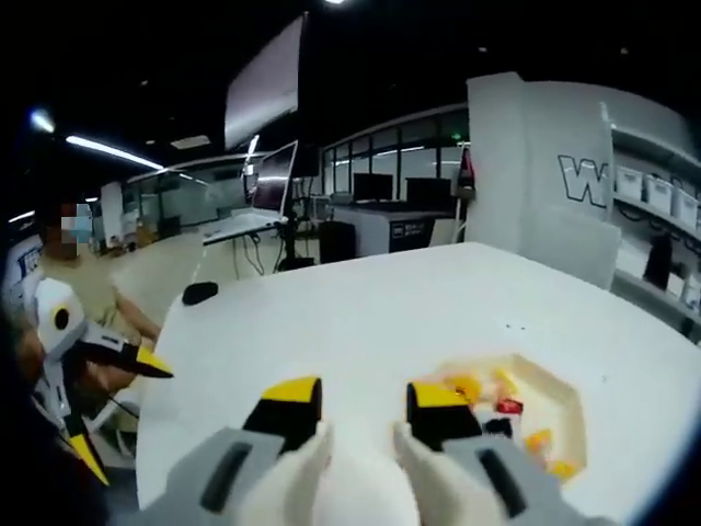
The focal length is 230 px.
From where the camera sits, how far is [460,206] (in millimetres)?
2329

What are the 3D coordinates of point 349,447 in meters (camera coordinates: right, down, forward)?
(-0.010, 0.164, 0.174)

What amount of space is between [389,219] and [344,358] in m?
1.908

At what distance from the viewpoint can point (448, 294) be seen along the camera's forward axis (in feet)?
1.603

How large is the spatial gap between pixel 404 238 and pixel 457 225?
0.727 m

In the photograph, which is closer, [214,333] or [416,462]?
[416,462]

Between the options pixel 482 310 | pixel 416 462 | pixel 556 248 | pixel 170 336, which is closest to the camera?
pixel 416 462

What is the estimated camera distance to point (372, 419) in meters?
0.208

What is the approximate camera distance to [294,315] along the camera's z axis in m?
0.401

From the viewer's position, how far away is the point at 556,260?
165.2 cm

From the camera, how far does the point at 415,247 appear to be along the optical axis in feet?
7.583

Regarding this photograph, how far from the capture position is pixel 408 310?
42.6 centimetres

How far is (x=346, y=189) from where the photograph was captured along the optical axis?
499.7 centimetres

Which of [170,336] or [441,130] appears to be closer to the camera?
[170,336]

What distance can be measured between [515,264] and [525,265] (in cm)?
4.8

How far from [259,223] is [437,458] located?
701 mm

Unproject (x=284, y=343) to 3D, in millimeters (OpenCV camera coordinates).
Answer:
(-116, 103, 325)
